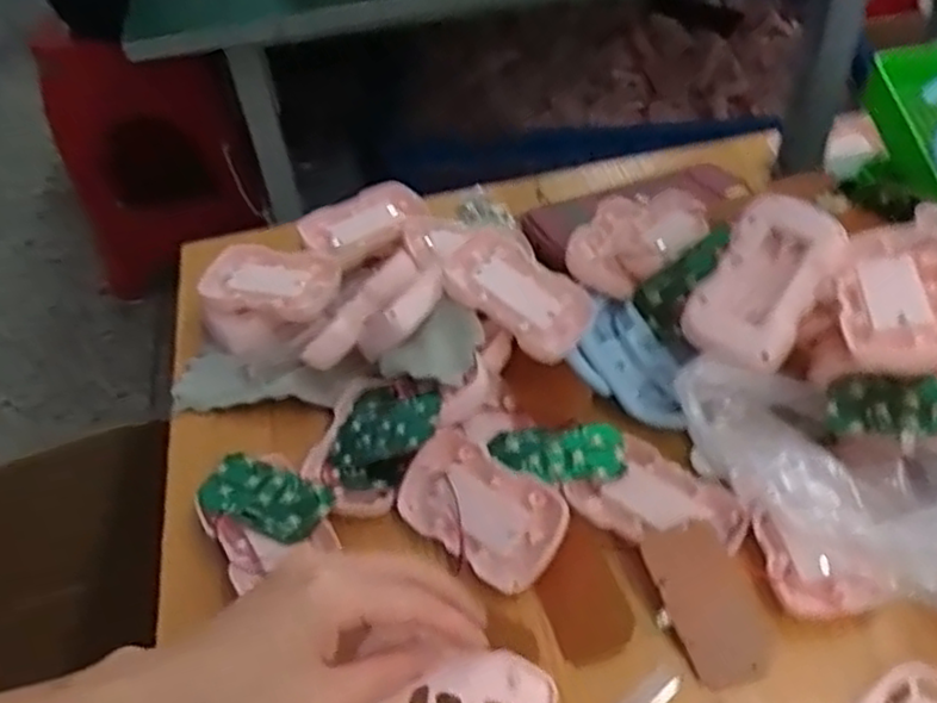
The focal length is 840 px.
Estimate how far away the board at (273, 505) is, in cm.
45.2
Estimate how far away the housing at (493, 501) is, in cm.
43.4
